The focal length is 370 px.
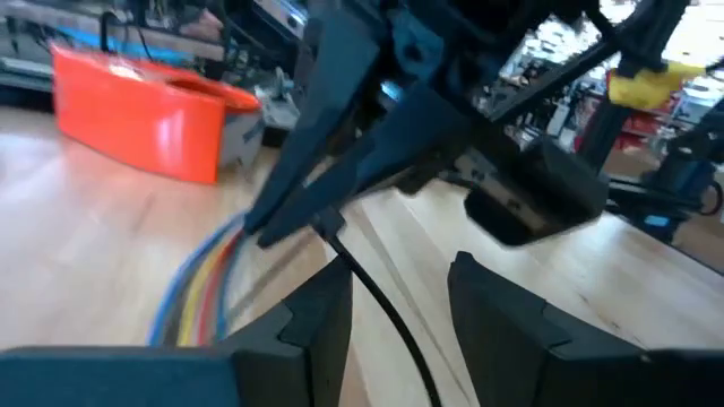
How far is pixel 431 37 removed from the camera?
0.14m

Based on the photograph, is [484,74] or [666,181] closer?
[484,74]

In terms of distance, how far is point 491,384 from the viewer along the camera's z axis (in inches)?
2.99

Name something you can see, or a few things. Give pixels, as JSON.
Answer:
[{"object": "thin black strand", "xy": [379, 299]}]

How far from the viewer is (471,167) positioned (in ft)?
0.51

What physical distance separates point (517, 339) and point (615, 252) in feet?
1.17

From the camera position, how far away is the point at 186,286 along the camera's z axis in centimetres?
17.1

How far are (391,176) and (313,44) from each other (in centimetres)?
5.7

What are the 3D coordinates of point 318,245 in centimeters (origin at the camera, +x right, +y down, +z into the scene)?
(-2.9, 2.5, 23.1)

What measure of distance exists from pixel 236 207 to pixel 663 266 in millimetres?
394

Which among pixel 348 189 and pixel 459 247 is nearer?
pixel 348 189

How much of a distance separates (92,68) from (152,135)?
6.3 cm

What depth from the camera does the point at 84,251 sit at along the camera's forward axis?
17.5cm

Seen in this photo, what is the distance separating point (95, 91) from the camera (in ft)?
0.85

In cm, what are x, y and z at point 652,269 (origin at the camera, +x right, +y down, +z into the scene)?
(26.5, 5.8, 33.4)

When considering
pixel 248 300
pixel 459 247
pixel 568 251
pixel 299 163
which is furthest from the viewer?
pixel 568 251

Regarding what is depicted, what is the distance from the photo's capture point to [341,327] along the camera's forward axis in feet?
0.28

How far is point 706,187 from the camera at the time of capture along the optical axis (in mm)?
585
